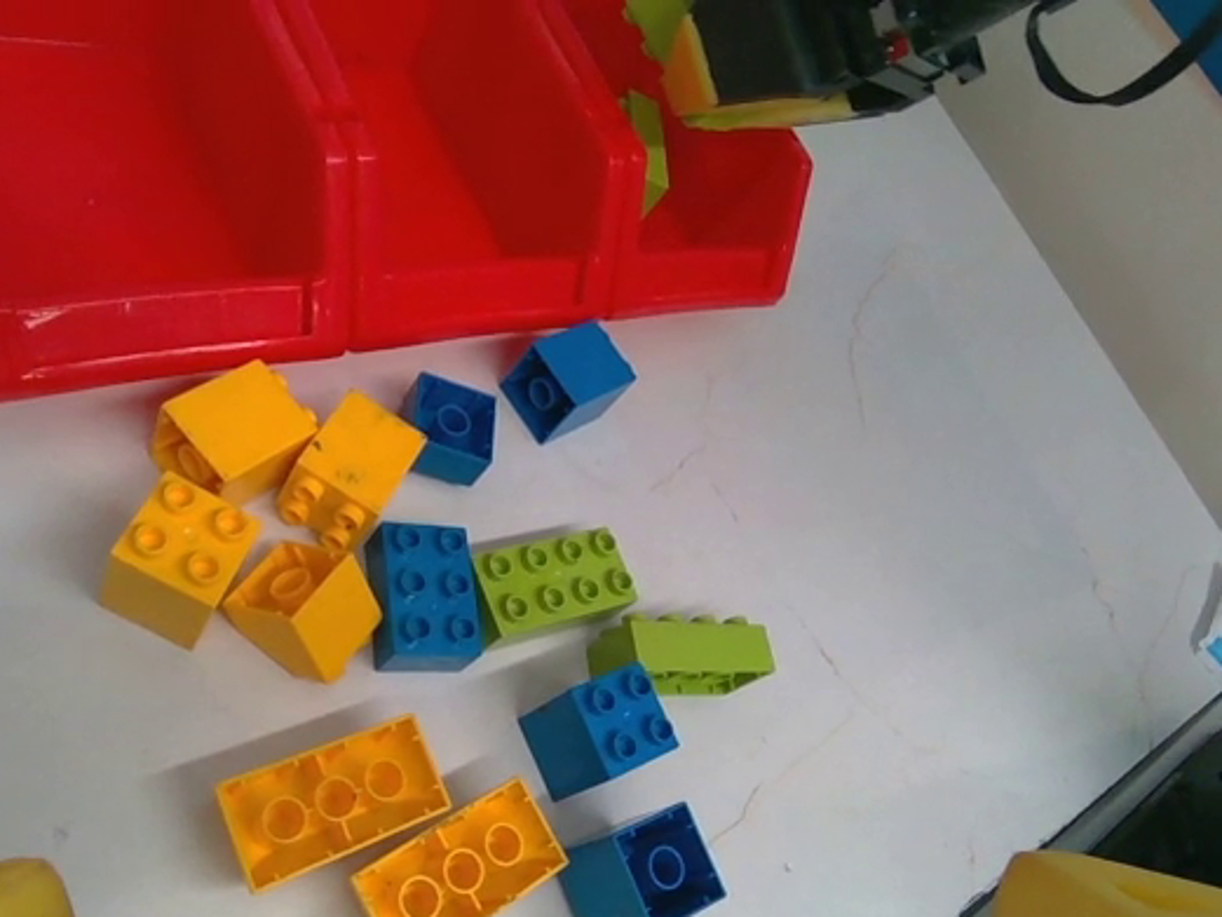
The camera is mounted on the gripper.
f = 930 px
The true width of the small green brick at (547, 585) is 3.1 cm.
The blue four-stud brick at (423, 585) has a width of 3.2 cm.
The small green brick at (547, 585) has a depth from the camera of 33.1 cm.
